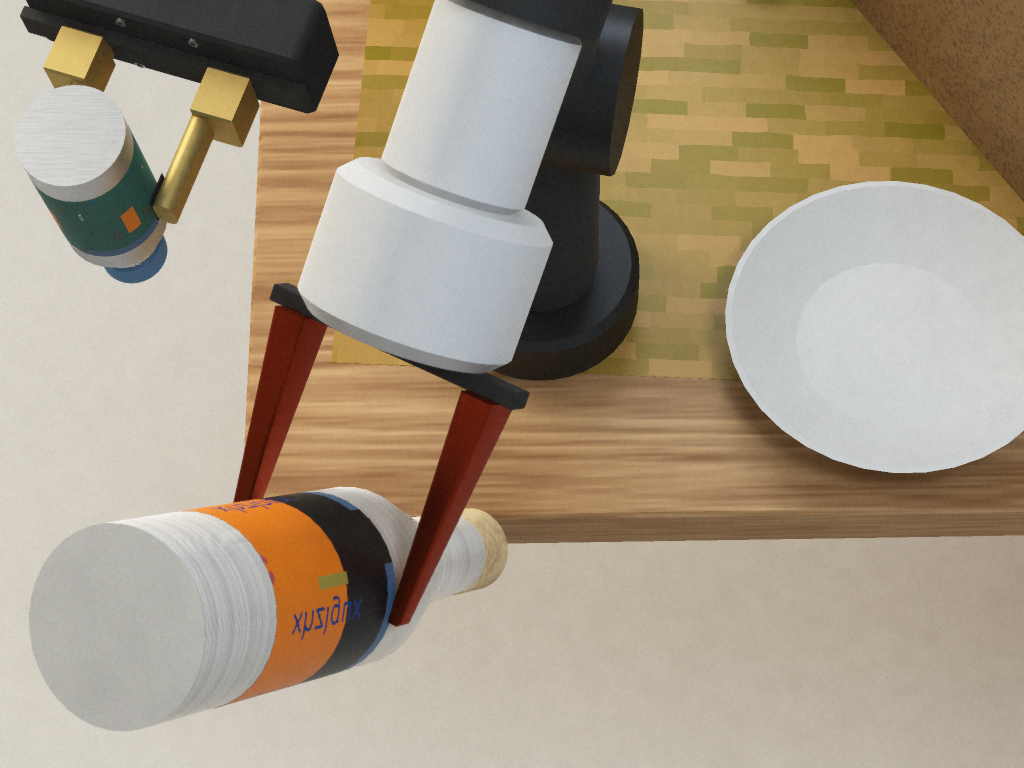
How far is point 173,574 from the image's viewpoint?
0.733 metres

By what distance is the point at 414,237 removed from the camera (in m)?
0.787

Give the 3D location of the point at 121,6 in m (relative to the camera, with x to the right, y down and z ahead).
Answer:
(-0.167, -0.162, 1.109)

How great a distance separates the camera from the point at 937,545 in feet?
7.205

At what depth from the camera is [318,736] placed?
2.121 m

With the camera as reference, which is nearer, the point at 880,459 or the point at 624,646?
the point at 880,459

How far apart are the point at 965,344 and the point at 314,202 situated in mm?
338

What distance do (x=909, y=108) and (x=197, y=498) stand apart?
3.371ft

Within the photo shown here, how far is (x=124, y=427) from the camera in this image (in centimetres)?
226.7

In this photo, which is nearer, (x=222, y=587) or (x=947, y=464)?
(x=222, y=587)

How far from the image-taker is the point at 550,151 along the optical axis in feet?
3.668

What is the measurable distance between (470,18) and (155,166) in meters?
1.649

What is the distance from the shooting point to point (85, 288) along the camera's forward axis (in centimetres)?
233.8

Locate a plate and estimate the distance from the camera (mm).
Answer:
(884, 326), 1285 mm

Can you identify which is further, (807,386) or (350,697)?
(350,697)

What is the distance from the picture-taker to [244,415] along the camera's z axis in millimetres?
2271

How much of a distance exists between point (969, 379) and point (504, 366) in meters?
0.228

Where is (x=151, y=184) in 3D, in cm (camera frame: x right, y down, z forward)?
(-15.2, -8.4, 109.5)
